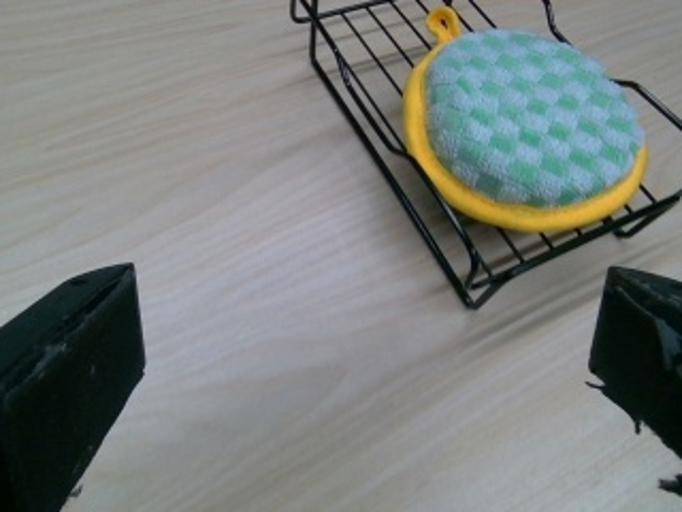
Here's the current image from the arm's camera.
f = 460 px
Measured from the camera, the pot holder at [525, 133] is 21.2 centimetres away.
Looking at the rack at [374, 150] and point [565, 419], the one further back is the rack at [374, 150].
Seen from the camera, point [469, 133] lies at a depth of 20.8 centimetres.
